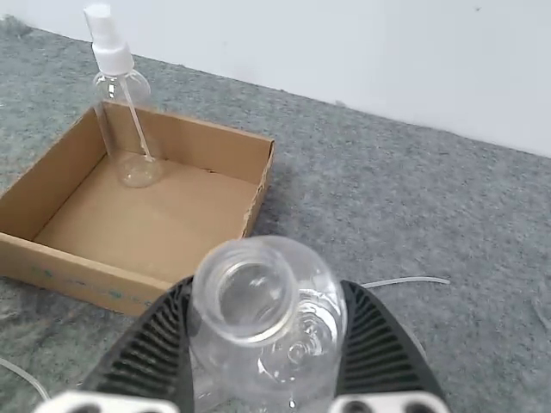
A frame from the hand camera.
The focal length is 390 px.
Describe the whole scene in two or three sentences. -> A gripper with dark ribbed fingers holds a clear, see-through container in the foreground. Behind it, an open brown box with a clear spray bottle in it sits on a mottled grey surface. A plain white wall runs along the back, and thin pale cords lie on the surface.
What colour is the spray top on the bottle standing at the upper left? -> White
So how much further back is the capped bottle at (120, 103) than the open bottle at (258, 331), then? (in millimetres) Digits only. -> 177
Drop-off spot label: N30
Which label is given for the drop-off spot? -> The drop-off spot is labelled N30.
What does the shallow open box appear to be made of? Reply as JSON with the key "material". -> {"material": "cardboard"}
